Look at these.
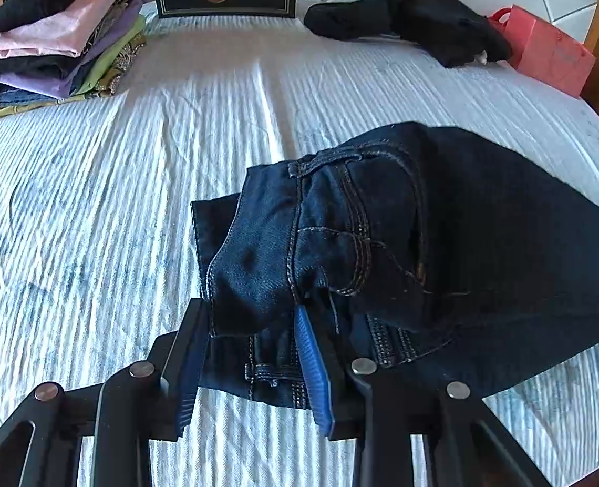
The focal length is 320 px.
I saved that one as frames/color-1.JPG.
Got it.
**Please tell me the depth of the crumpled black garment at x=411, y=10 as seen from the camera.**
43.4 centimetres.

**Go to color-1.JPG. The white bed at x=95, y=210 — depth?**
25.2 centimetres.

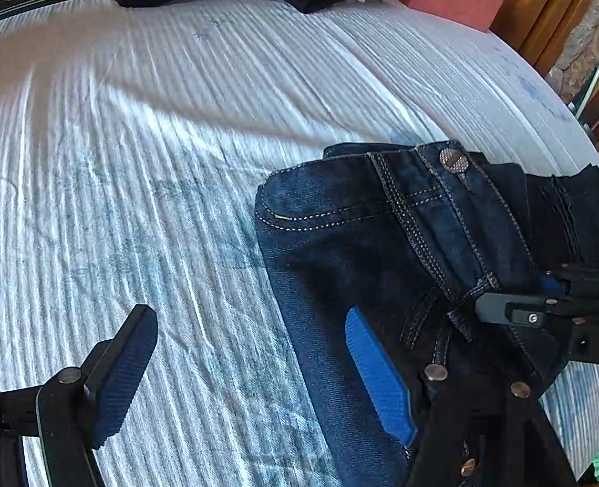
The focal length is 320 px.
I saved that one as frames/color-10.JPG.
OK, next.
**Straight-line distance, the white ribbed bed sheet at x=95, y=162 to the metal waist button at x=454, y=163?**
23.8 centimetres.

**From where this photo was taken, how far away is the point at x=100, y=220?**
17.4 centimetres.

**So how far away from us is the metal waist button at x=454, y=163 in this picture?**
18.2 centimetres.

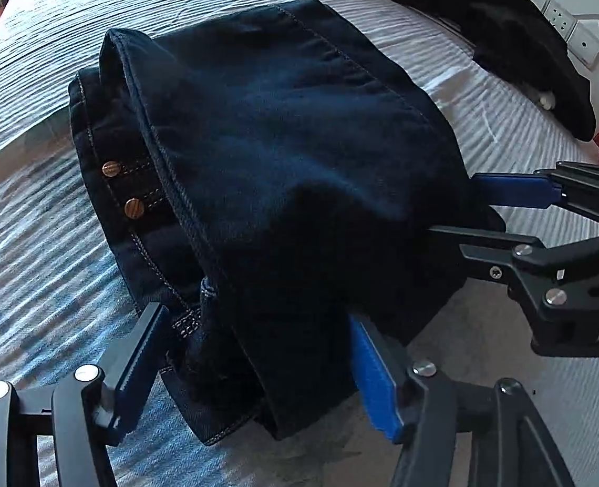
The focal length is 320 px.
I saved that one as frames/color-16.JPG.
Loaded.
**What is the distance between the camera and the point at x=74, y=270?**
13.0 centimetres.

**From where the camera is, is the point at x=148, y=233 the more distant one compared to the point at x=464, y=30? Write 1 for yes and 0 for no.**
0

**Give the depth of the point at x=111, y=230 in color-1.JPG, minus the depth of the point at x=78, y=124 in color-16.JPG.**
10.8 centimetres.

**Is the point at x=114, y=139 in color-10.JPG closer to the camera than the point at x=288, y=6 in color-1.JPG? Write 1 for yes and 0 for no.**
1

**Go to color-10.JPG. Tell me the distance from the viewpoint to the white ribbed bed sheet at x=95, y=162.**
18.8 centimetres.

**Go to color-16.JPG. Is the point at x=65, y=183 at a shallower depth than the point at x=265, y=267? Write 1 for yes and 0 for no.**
0

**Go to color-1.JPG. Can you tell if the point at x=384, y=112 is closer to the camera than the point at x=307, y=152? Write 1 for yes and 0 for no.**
0

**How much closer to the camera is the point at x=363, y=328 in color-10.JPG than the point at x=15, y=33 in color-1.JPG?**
12.6 centimetres.

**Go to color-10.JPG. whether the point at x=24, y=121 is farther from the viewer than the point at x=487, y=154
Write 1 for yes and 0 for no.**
0

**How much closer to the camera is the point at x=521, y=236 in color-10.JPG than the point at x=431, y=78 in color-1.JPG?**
26.7 centimetres.

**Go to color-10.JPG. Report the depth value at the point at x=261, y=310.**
17.7 centimetres.

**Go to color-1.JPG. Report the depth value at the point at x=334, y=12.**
42.8 centimetres.

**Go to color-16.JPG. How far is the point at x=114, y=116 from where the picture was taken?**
14.2 centimetres.

